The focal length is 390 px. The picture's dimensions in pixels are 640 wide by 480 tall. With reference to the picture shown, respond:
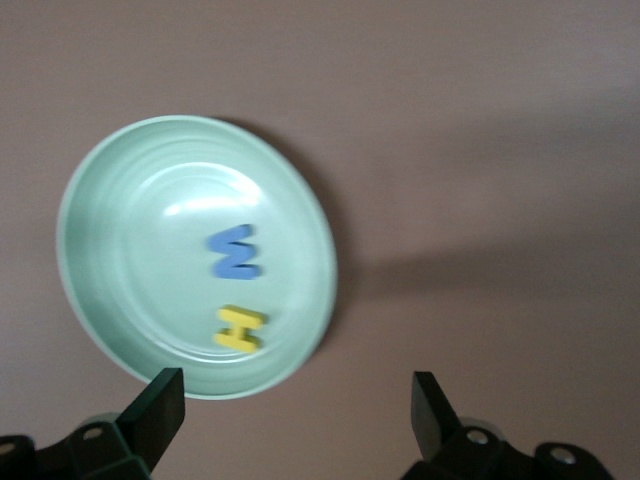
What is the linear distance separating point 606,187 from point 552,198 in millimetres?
31

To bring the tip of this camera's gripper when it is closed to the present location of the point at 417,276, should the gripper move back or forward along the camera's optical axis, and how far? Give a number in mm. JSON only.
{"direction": "forward", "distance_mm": 100}

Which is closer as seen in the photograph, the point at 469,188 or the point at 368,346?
the point at 469,188

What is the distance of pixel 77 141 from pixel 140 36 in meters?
0.090

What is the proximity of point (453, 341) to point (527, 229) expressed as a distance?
9.0 centimetres

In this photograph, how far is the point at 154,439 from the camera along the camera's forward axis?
125mm

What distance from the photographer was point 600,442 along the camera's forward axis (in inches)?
10.61

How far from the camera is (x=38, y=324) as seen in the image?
12.88 inches

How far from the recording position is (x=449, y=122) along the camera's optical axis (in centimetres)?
24.0

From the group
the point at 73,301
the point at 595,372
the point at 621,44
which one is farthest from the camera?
the point at 73,301

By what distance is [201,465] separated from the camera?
33.2 cm

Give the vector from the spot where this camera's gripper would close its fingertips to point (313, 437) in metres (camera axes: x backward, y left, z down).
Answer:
(-0.143, -0.003, 0.092)

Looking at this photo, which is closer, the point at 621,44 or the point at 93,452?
the point at 93,452

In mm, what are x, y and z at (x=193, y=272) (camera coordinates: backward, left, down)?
(-287, 96, 21)

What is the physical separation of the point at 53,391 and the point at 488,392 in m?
0.364

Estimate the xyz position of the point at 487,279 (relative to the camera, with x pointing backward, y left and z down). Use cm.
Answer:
(-25.7, -10.9, 2.4)

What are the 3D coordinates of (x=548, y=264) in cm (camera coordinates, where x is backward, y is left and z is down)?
(-24.9, -14.6, 1.3)

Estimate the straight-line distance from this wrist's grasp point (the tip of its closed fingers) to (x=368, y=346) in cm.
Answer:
12.6

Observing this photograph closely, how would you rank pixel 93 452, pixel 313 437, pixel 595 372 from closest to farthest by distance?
pixel 93 452, pixel 595 372, pixel 313 437

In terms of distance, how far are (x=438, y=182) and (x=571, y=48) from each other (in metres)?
0.104

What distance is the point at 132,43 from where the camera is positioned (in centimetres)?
26.2

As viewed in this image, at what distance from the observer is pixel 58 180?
0.294m

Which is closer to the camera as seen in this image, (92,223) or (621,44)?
(621,44)

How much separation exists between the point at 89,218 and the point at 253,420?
7.88 inches

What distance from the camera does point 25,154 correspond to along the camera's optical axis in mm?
294

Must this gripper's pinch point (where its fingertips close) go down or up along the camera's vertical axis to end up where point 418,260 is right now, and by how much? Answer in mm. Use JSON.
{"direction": "up", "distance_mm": 51}

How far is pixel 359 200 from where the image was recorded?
0.259 m
